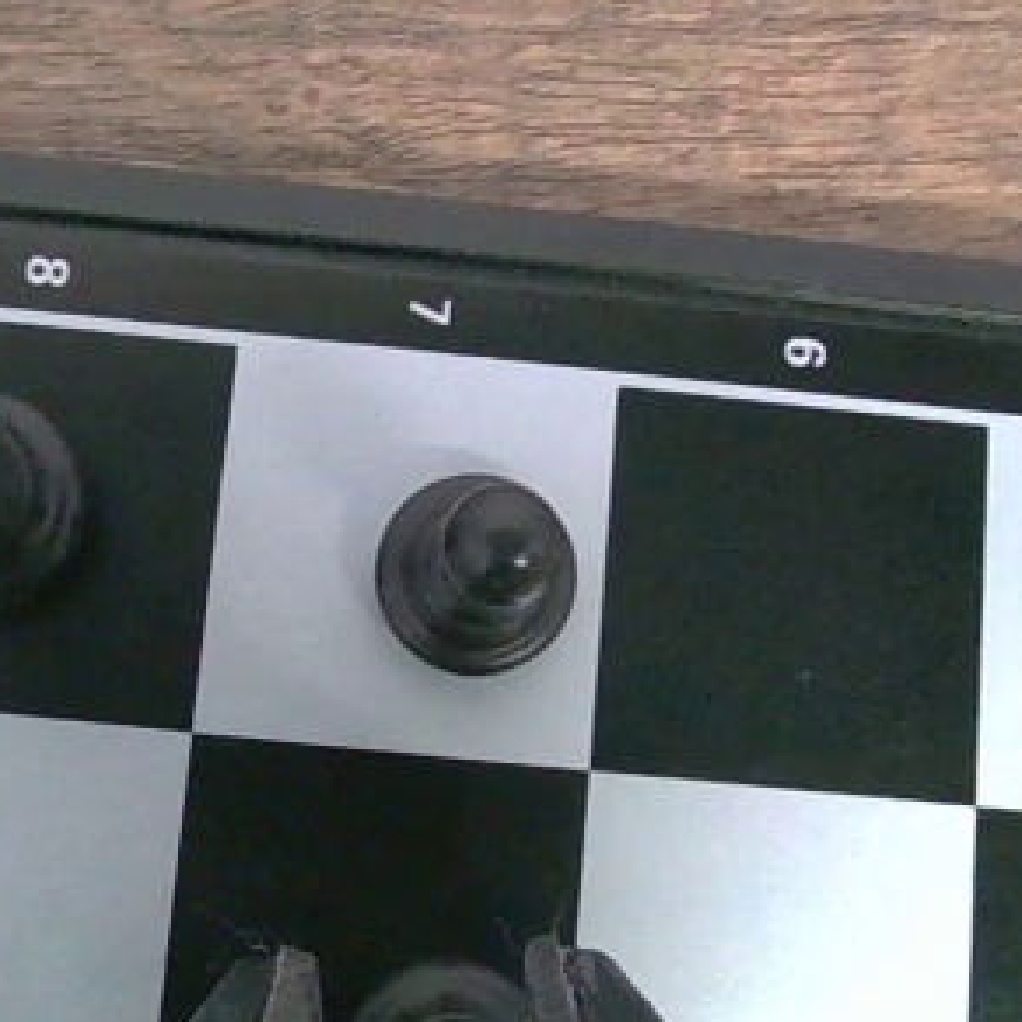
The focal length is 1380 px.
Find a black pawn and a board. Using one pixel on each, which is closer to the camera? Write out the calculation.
Black pawn: pixel (477, 558), depth ≈ 9.0 cm
Board: pixel (1013, 736), depth ≈ 11.1 cm
Compare the depths: 9.0 < 11.1
Closer: black pawn
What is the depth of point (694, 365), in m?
0.115
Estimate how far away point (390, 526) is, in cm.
10.9
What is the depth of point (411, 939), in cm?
10.7
